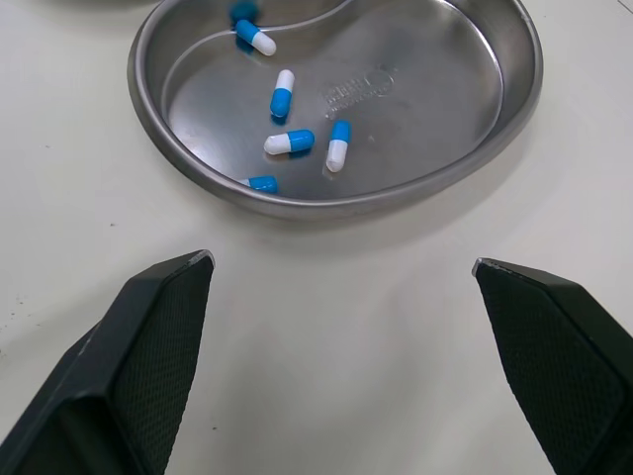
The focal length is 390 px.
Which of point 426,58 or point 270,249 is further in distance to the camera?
point 426,58

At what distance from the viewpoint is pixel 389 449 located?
0.402 ft

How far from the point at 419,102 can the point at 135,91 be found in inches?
4.75

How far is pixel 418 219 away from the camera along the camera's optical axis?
15.7cm

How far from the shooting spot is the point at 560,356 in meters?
0.068

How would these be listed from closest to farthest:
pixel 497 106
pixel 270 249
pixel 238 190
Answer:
pixel 238 190 → pixel 270 249 → pixel 497 106

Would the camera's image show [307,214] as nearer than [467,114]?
Yes

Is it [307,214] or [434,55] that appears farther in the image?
[434,55]

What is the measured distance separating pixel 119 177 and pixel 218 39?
7.7 centimetres

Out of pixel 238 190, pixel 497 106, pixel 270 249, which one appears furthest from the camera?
pixel 497 106

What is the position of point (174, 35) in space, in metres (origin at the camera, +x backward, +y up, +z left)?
(-0.155, 0.083, 0.058)

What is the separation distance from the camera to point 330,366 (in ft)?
0.426

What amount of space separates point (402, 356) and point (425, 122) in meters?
0.104

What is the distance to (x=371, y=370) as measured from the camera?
0.131m

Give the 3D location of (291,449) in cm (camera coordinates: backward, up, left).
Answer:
(-11.7, -6.4, 0.8)

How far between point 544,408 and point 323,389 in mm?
70

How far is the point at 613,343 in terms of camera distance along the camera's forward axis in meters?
0.061

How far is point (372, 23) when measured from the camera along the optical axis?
0.620 ft

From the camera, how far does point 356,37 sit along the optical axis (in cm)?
18.5

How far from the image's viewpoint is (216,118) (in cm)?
15.9

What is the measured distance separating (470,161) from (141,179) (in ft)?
0.394

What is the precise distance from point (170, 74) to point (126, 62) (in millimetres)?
21

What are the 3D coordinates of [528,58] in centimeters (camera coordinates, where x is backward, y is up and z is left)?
(-16.7, 7.9, -9.3)
